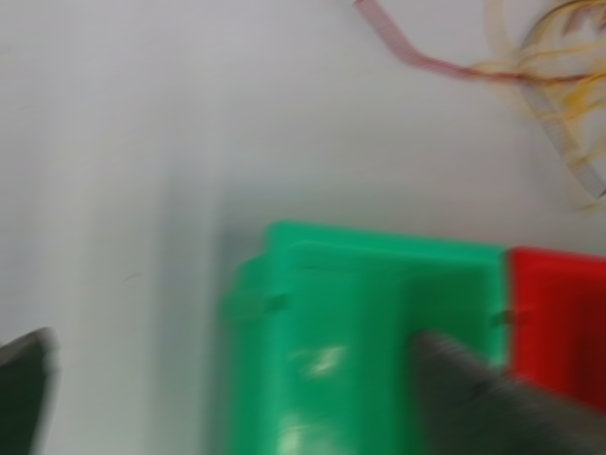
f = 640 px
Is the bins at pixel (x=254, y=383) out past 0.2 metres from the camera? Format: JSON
{"result": true}
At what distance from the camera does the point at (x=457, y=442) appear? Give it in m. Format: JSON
{"result_m": 0.118}
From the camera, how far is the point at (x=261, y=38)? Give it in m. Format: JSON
{"result_m": 0.371}
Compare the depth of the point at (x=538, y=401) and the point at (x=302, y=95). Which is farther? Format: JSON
{"result": "point at (x=302, y=95)"}
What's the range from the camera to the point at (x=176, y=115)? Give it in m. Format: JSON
{"result_m": 0.344}
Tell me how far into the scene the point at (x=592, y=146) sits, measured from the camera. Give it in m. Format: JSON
{"result_m": 0.452}
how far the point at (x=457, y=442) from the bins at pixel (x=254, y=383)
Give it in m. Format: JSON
{"result_m": 0.165}
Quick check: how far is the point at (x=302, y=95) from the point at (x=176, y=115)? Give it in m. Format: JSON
{"result_m": 0.076}
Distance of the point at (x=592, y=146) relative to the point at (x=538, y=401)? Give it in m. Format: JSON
{"result_m": 0.392}
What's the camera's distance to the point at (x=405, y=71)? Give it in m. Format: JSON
{"result_m": 0.405}
